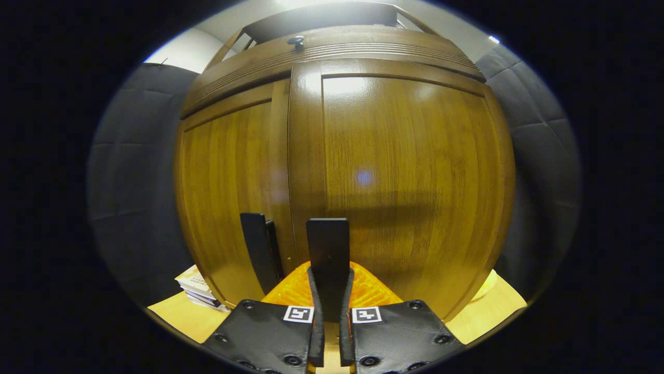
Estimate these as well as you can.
Input: Could you estimate how far point x=275, y=92 is from the camera? Roughly is fine.
Output: 17 centimetres.
Input: which of point x=267, y=127 and point x=198, y=187 does the camera see from farther away
Output: Point x=198, y=187.
Input: Depth reading at point x=466, y=188? Roughly is fine.
Output: 13 centimetres.
Input: From the camera's point of view, is point x=380, y=127 more than 30 centimetres away?
Output: No.
Input: Which one is more in the foreground, point x=424, y=179 or point x=237, y=269?
Output: Point x=424, y=179.
